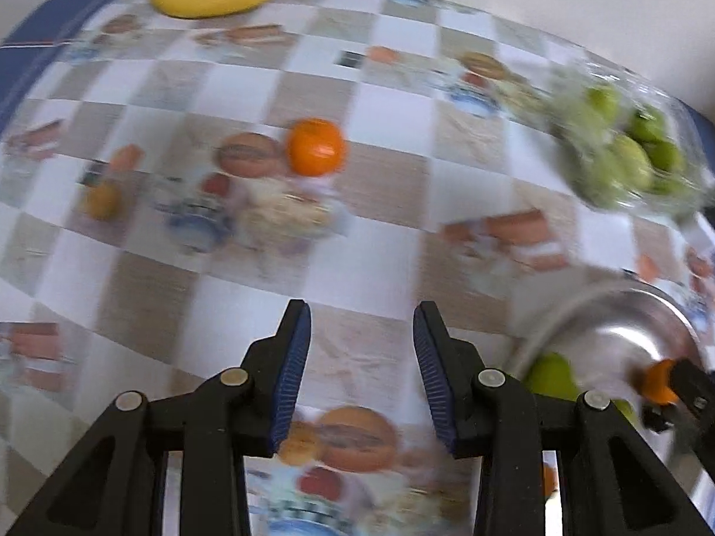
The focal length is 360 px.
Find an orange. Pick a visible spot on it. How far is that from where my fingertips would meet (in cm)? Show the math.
Where the fingertips would meet: at (357, 308), depth ≈ 13.1 cm
Orange: at (314, 142), depth ≈ 22.4 cm
Forward = object depth − fingertip depth = 22.4 − 13.1 = 9.3 cm
Right of the fingertips ≈ -2.7 cm
Down from the fingertips ≈ -8.0 cm
Distance = √(forward² + right² + down²) = √(9.3² + (-2.7)² + (-8.0)²) = 12.6 cm
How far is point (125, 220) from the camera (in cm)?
21.9
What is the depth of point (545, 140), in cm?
28.7
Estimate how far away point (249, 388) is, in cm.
7.0
